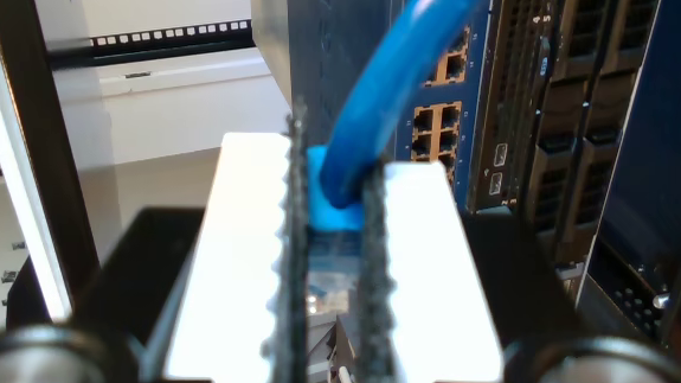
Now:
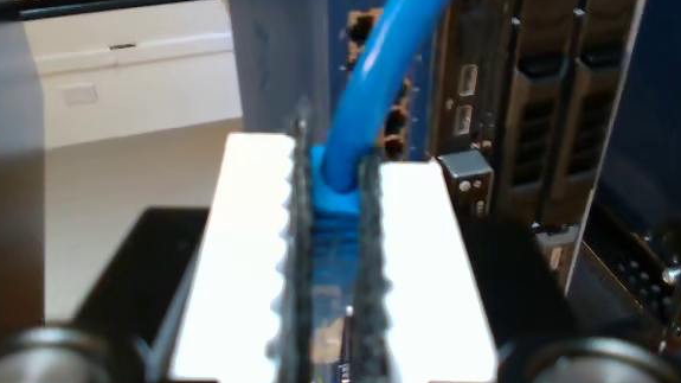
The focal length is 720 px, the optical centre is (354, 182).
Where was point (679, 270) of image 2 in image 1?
[667, 298]
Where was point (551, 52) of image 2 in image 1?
[564, 133]
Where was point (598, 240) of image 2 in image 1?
[600, 273]
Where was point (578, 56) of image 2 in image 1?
[585, 136]
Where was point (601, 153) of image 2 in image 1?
[602, 207]
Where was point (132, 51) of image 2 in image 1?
[146, 80]
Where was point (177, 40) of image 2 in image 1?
[189, 69]
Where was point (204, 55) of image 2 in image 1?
[215, 82]
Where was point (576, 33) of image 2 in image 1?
[583, 119]
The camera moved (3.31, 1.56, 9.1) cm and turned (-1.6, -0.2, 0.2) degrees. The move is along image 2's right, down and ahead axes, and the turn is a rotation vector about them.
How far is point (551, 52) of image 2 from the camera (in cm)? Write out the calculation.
Same point in image 1: (564, 133)
Lens distortion: small
Corrected for the turn = (564, 133) rotated by (1.6, 0.2, -0.2) degrees = (567, 112)
Disparity in y = 112 - 52 = 60 px
Pixels from centre = 112 - 182 = -70 px
Depth = (focal length * move down - pixels from centre * move ahead) / disparity = (720 * 1.56 - (-70) * 9.1) / 60 = (1123.2 - (-637)) / 60 = 1760.2 / 60 = 29.3 cm
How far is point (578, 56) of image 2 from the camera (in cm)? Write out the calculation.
Same point in image 1: (585, 136)
Lens distortion: small
Corrected for the turn = (585, 136) rotated by (1.6, 0.2, -0.2) degrees = (588, 115)
Disparity in y = 115 - 56 = 59 px
Pixels from centre = 115 - 182 = -67 px
Depth = (focal length * move down - pixels from centre * move ahead) / disparity = (720 * 1.56 - (-67) * 9.1) / 59 = (1123.2 - (-609.7)) / 59 = 1732.9 / 59 = 29.4 cm
